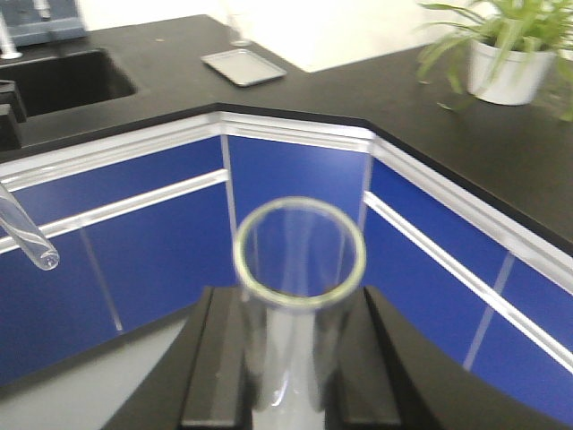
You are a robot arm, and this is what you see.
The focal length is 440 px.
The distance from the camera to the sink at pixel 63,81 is 52.9 in.
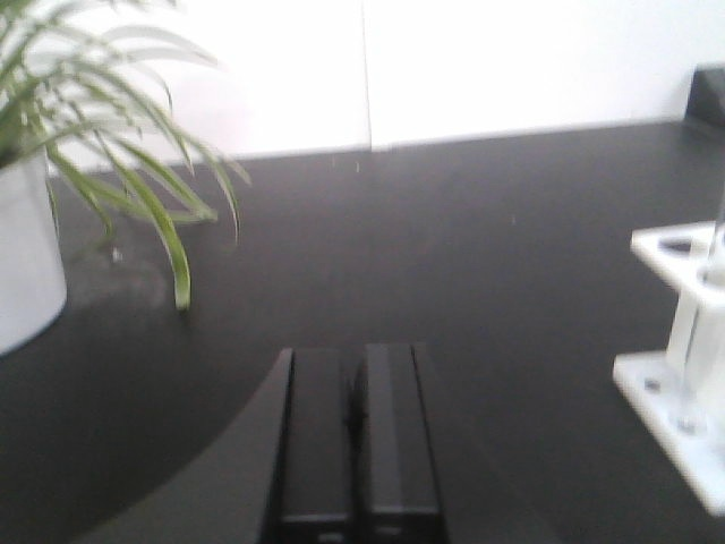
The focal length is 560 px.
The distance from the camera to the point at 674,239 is 12.0 in.
